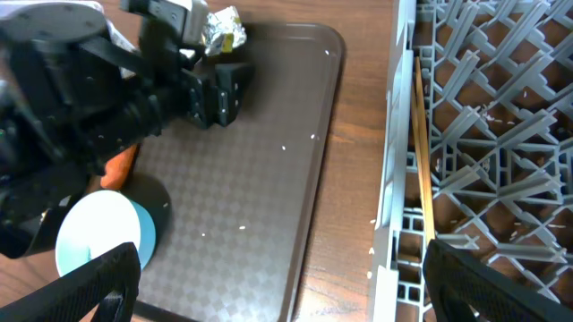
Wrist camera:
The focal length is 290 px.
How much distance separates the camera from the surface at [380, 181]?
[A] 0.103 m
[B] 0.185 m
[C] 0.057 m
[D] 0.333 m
D
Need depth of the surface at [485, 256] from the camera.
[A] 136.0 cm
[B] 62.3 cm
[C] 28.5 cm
C
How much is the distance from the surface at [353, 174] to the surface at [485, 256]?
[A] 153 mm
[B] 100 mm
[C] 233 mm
A
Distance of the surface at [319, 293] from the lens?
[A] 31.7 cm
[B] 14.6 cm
A
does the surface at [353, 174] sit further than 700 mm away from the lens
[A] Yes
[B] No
B
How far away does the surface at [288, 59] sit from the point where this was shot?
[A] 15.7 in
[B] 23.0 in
A
